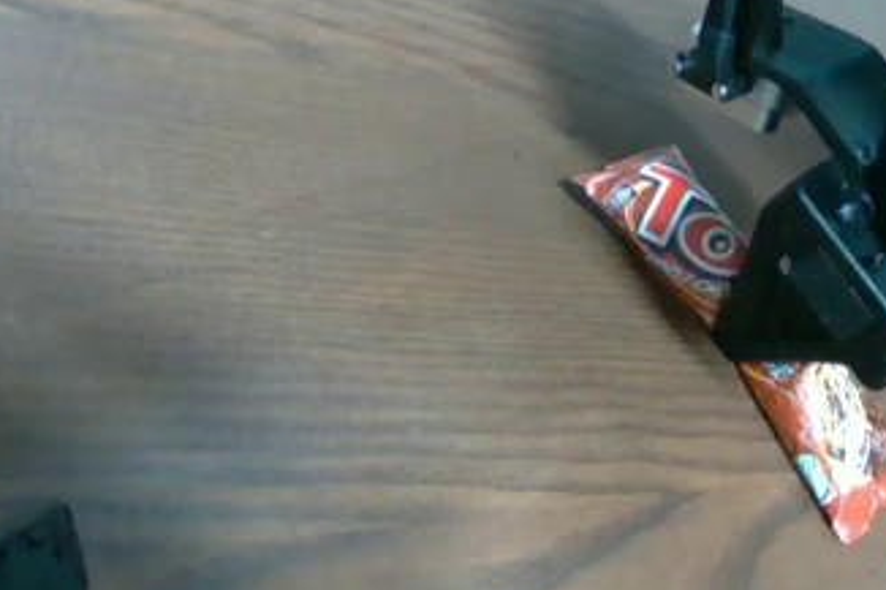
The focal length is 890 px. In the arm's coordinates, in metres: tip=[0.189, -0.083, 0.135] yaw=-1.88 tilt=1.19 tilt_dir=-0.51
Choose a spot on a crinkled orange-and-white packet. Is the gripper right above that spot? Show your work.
Crinkled orange-and-white packet: pixel (857, 463)
Where the gripper would land: below the image
Error right in the image ≈ 0.218 m
Error up in the image ≈ 0.114 m
Image right, in the arm's axes = (cos(yaw), sin(yaw)) = (cos(-1.88), sin(-1.88)) = (-0.304, -0.953)
Image up, in the arm's axes = (-sin(yaw), cos(yaw)) = (0.953, -0.304)
Move = error right × image right + error up × image up = 0.218 × (-0.304, -0.953) + 0.114 × (0.953, -0.304) = (0.042, -0.242) m
Target = tip + move = (0.189, -0.083) + (0.042, -0.242) = (0.231, -0.325) m
Distance to move = √(0.042² + (-0.242)²) = 0.246 m
Lined up (within 0.02 m)? 0.246 ≥ 0.02, so no
